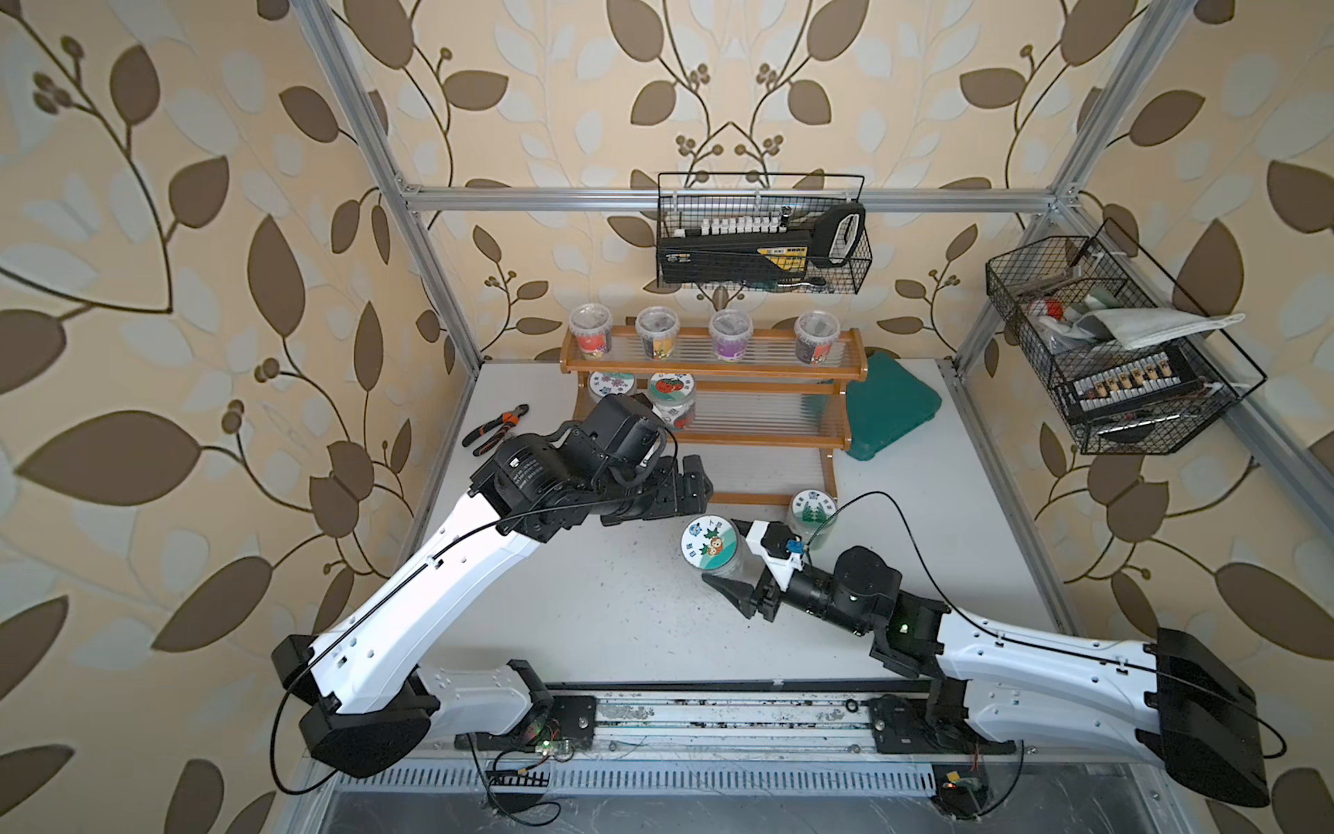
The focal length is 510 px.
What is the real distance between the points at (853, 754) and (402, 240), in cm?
116.1
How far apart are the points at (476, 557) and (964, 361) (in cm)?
118.9
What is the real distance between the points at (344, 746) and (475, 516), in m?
0.183
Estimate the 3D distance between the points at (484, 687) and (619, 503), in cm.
27.4
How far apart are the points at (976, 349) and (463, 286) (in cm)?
118.3
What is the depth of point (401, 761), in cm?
44.7
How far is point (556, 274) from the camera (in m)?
1.073
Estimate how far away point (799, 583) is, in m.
0.627
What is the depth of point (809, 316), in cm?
80.9
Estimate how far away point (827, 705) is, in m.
0.782
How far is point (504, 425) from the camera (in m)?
1.106
